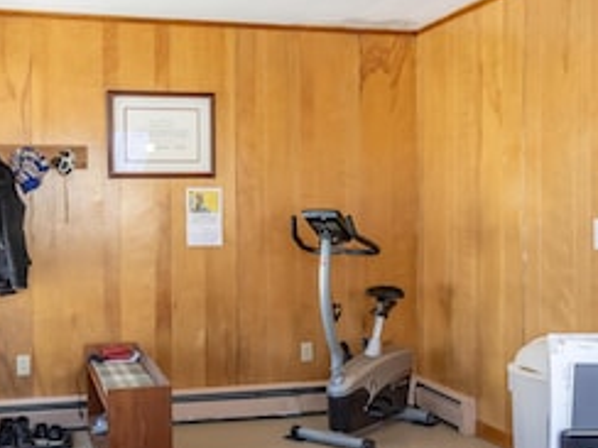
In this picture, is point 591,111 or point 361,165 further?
point 361,165

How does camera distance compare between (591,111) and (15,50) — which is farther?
(15,50)

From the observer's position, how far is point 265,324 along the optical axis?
23.2ft

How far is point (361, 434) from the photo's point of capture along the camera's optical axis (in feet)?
20.6

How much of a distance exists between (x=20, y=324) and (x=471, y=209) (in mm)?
2953

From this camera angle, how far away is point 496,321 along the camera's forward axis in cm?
605

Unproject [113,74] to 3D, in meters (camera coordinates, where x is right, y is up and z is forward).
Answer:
(-1.19, 0.95, 6.85)

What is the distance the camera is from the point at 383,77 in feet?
24.1

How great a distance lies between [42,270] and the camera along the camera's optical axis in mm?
6711

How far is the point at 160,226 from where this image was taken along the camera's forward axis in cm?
692

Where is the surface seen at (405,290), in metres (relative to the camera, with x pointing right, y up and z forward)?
(0.76, -0.47, 7.33)

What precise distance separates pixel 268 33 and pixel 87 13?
1.20m

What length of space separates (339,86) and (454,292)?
5.47 ft

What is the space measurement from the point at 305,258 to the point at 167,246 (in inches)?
37.6

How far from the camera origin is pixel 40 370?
6670mm

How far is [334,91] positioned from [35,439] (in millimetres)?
3061

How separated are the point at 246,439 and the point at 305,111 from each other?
7.62ft

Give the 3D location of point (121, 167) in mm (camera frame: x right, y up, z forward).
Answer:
(-1153, 356, 6862)

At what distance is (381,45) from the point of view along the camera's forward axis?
7332 mm

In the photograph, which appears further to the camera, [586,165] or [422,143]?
[422,143]

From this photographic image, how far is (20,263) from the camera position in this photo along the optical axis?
6.41 metres
